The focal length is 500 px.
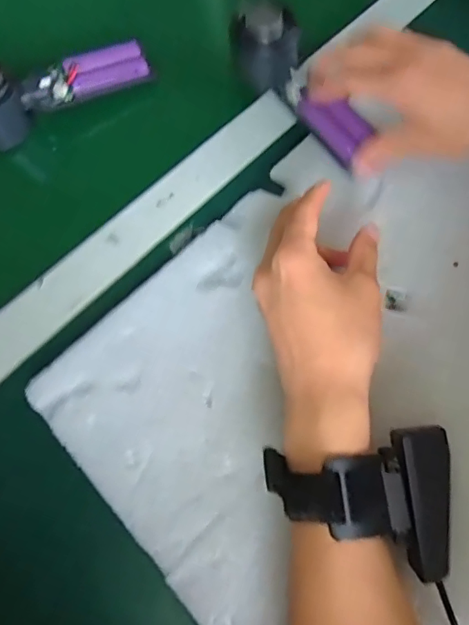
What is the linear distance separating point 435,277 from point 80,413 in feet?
0.816

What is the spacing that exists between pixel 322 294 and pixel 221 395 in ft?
0.331

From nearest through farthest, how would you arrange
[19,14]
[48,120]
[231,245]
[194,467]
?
[194,467]
[231,245]
[48,120]
[19,14]

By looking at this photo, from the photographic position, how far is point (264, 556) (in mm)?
301

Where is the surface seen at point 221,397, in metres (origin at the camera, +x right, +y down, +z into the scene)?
(-0.007, 0.051, 0.329)

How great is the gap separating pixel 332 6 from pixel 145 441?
97.7 centimetres

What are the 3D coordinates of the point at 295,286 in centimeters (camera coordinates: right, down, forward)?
(3.4, -1.5, 27.2)

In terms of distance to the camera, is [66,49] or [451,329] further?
[66,49]

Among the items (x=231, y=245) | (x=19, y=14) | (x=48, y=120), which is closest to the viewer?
(x=231, y=245)

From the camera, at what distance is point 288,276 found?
0.274 metres

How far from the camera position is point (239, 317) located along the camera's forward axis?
1.128 ft

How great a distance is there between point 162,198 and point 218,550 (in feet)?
0.795

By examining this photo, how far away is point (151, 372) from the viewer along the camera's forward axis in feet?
1.109

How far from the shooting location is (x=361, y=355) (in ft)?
0.864

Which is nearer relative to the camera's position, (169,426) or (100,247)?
(169,426)

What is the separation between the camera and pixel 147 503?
315 mm

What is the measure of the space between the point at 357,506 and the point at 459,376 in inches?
4.95

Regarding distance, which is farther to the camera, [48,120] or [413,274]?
[48,120]

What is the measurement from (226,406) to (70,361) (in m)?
0.105

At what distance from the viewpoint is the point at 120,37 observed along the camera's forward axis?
0.773m

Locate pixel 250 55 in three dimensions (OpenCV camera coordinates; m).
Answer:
(0.012, -0.209, 0.380)

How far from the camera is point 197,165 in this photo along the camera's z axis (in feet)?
1.293

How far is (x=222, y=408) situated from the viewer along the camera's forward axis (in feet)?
1.073
